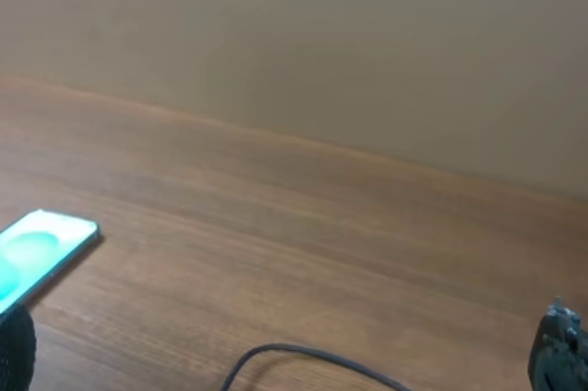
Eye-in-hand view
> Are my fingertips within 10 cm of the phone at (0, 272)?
Nope
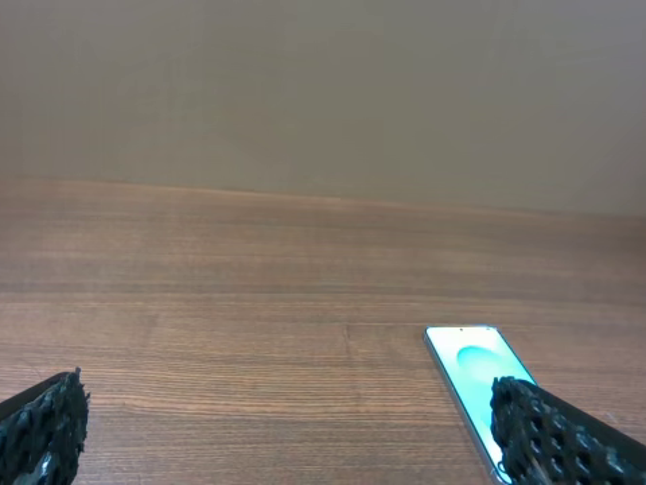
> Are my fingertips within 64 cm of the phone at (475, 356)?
Yep
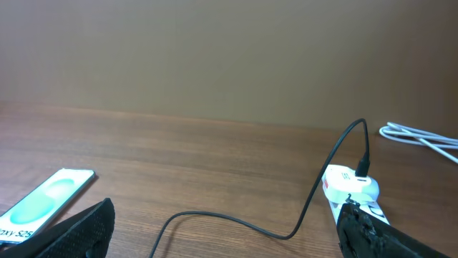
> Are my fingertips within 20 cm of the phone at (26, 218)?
Nope
